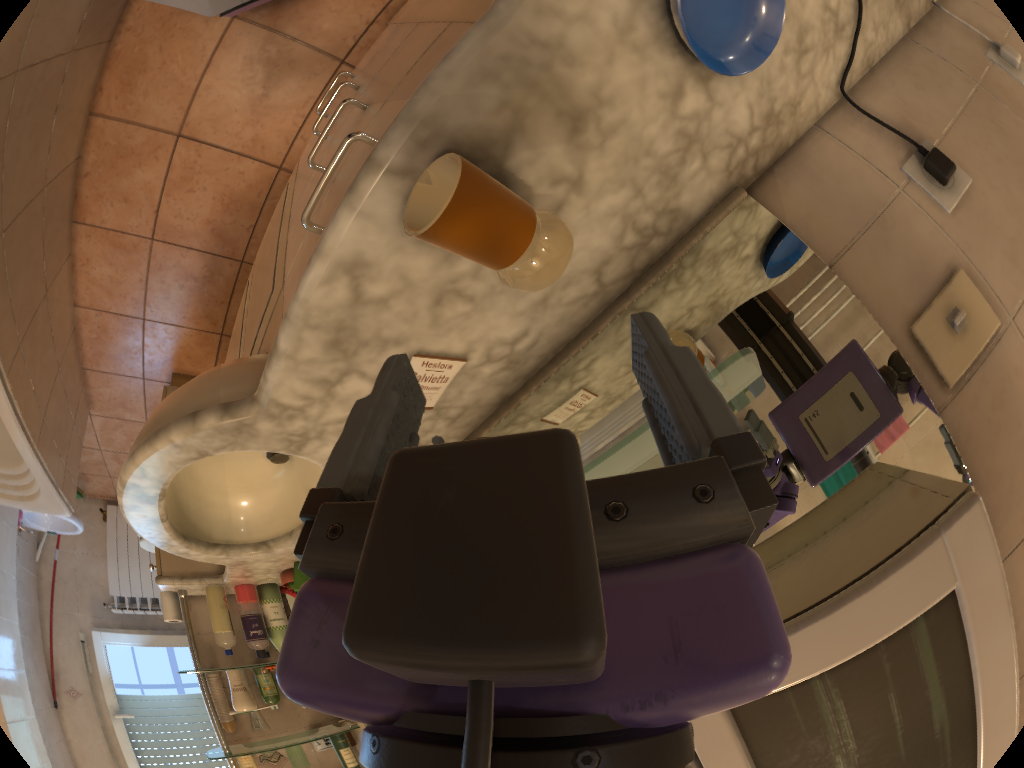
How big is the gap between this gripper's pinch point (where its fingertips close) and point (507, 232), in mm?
116

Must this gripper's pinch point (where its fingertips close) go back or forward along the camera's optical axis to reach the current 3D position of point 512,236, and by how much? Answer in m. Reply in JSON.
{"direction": "forward", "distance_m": 0.078}

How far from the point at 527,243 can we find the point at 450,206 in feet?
0.22

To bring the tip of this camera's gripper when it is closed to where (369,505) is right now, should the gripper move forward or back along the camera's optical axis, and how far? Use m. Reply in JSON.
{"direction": "back", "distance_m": 0.080}

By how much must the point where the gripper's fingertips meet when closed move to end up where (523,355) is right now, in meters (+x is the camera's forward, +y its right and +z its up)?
(0.315, 0.011, 0.026)

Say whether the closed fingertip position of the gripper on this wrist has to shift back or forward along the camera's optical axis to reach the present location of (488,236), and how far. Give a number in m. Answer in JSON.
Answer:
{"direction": "forward", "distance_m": 0.069}

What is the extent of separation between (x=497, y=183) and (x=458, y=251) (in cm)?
5.3

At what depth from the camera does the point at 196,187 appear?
26.54 inches

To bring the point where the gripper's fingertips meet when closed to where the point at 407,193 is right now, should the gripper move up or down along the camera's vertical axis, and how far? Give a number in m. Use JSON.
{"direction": "up", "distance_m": 0.127}

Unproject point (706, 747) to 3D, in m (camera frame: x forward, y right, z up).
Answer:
(0.153, 0.145, -0.271)

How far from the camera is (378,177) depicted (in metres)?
0.22

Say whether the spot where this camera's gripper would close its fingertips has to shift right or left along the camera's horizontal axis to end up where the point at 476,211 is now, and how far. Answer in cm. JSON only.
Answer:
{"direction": "left", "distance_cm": 2.6}

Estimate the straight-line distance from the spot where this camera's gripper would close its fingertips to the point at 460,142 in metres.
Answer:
0.17

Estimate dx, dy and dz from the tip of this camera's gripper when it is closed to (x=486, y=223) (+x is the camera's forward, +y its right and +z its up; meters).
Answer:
(0.061, -0.020, 0.091)

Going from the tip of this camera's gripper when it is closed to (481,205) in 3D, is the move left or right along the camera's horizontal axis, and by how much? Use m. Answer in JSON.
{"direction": "left", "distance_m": 0.023}

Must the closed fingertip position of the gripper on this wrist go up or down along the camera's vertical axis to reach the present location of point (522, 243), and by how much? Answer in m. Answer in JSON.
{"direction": "up", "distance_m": 0.087}

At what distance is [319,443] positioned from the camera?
0.44 m

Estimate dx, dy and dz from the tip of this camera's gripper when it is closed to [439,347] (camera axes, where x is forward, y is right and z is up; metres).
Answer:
(0.236, -0.082, 0.029)

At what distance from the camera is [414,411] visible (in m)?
0.15
